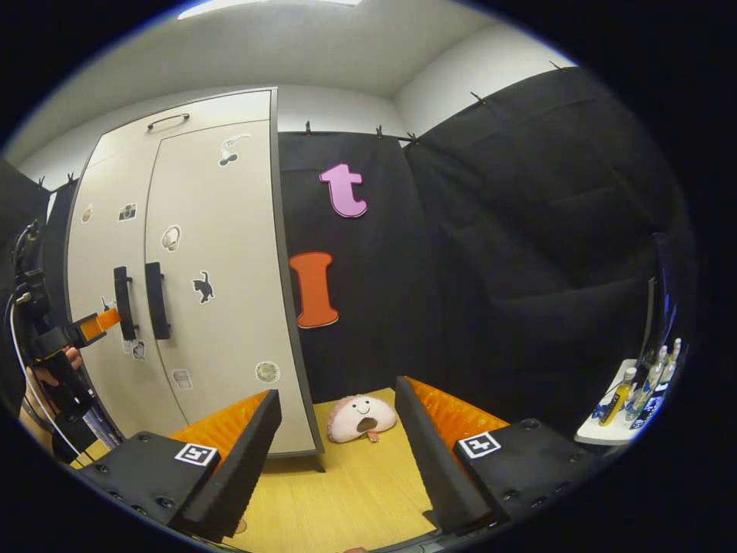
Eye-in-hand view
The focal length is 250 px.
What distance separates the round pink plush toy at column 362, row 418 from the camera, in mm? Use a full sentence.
The depth of the round pink plush toy at column 362, row 418 is 654 mm.

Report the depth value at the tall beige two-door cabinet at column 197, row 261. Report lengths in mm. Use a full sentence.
The distance from the camera to the tall beige two-door cabinet at column 197, row 261 is 339 mm.

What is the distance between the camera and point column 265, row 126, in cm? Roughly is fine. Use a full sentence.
From the lens, point column 265, row 126 is about 39 cm away.

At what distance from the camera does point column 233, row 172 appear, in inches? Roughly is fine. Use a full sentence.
In this image, the depth of point column 233, row 172 is roughly 14 in.

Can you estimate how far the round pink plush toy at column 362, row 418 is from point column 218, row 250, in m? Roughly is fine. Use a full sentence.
distance from point column 218, row 250 to the round pink plush toy at column 362, row 418 is roughly 0.68 m

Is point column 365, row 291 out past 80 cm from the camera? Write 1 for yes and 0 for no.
1

